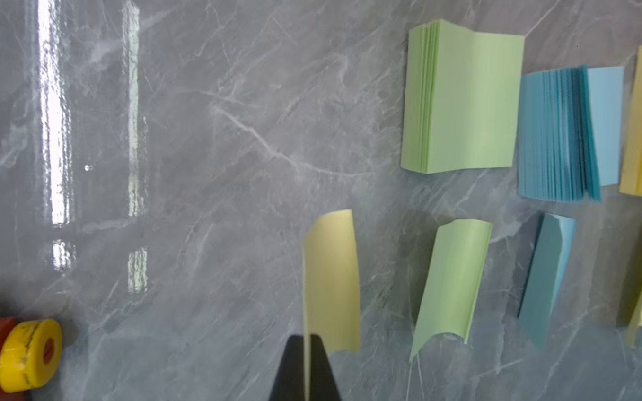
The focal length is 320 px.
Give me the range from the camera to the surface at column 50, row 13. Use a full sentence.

The distance from the camera to the surface at column 50, row 13 comes out to 5 in.

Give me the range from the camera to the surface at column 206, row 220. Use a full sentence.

The distance from the camera to the surface at column 206, row 220 comes out to 7 in.

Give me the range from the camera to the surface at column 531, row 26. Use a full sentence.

The distance from the camera to the surface at column 531, row 26 comes out to 8 in.

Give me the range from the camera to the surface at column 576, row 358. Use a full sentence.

The distance from the camera to the surface at column 576, row 358 comes out to 11 in.

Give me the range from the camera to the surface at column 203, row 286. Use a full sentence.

The distance from the camera to the surface at column 203, row 286 comes out to 7 in.

